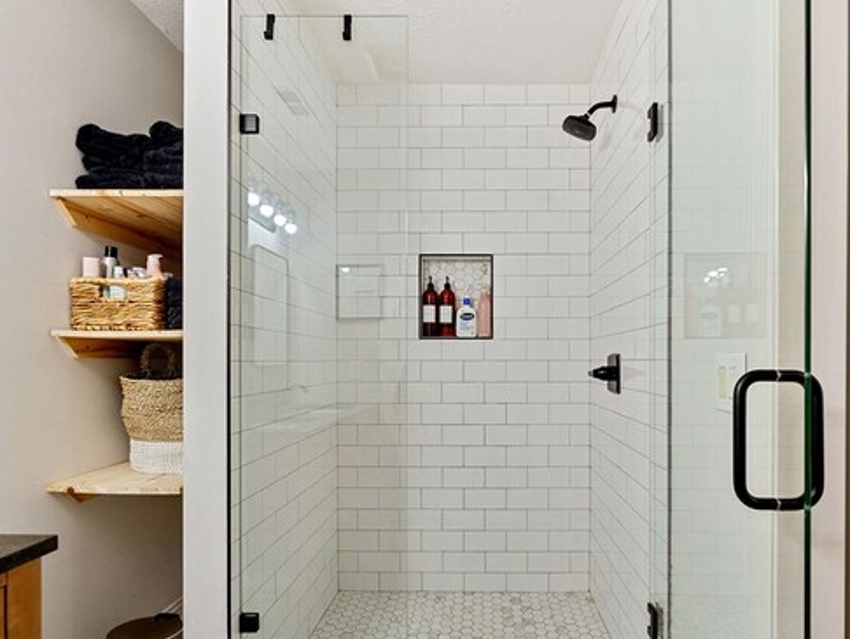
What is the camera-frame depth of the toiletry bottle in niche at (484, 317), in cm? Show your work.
Edges: (484, 289), (484, 339)
Actual size parallel to the image plane ≈ 25.7 cm
Size in the image = 339 - 289 = 50 px
Focal length ≈ 650 px
Depth = focal length × actual size / size in the image = 650 × 25.7 / 50 = 334.1 cm
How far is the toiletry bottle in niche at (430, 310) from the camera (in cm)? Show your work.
Edges: (430, 276), (429, 337)
Actual size parallel to the image plane ≈ 31.3 cm
Size in the image = √((430 - 429)² + (337 - 276)²) = 61 px
Depth = focal length × actual size / size in the image = 650 × 31.3 / 61 = 333.5 cm
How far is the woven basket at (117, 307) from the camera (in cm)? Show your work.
Edges: (69, 305), (164, 305)
Actual size parallel to the image plane ≈ 30.4 cm
Size in the image = 164 - 69 = 95 px
Depth = focal length × actual size / size in the image = 650 × 30.4 / 95 = 208.0 cm
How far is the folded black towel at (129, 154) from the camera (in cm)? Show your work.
Edges: (75, 146), (183, 146)
Actual size parallel to the image plane ≈ 35.0 cm
Size in the image = 183 - 75 = 108 px
Depth = focal length × actual size / size in the image = 650 × 35.0 / 108 = 210.6 cm
